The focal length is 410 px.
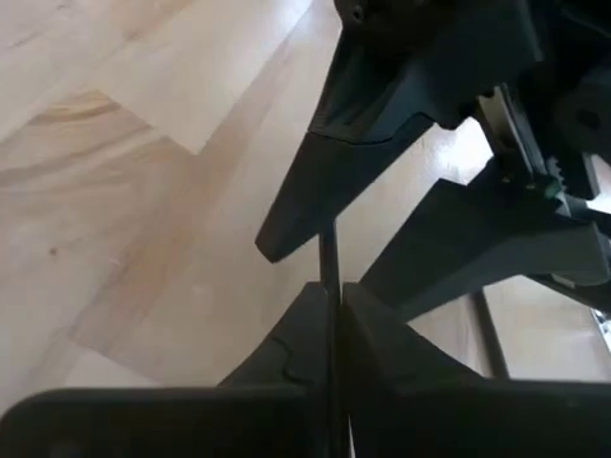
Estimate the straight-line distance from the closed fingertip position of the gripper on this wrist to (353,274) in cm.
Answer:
6.2

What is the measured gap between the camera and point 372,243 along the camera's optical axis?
0.186 meters

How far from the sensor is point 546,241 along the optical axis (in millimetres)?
123

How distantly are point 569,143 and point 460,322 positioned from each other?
0.099 metres

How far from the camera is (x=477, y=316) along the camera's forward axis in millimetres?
204

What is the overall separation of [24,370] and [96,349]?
1.6 cm

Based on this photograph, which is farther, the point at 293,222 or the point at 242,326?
the point at 242,326

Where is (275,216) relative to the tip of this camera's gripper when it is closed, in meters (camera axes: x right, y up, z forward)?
(-0.015, 0.022, 0.002)

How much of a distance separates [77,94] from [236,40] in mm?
97

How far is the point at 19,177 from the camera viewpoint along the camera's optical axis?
4.45 inches

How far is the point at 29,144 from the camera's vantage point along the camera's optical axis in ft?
0.392

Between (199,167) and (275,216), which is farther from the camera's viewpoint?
(199,167)

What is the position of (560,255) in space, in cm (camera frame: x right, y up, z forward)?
(7.7, -0.8, 12.6)

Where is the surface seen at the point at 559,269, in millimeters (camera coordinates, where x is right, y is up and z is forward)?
(78, -12, 129)

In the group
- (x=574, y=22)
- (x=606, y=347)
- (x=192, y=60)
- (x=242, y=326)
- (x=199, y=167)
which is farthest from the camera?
(x=606, y=347)

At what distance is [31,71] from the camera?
0.435ft

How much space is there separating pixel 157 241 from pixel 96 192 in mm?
23

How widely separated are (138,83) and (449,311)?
166mm

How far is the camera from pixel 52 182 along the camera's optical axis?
11.8cm

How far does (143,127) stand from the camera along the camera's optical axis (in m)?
0.147

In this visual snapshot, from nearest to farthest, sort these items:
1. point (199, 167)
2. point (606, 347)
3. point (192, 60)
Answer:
point (199, 167) → point (192, 60) → point (606, 347)

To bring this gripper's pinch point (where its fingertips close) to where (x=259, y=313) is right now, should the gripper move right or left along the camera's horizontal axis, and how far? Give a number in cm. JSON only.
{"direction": "left", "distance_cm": 2.2}

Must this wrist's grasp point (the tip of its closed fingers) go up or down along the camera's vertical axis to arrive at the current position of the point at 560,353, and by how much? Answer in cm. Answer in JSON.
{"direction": "down", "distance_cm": 4.9}

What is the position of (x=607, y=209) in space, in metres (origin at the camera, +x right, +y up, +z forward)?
(0.311, 0.020, 0.433)

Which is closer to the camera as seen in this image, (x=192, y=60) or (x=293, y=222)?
(x=293, y=222)

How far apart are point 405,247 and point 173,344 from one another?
0.262 ft

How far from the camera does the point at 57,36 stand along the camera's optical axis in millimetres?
146
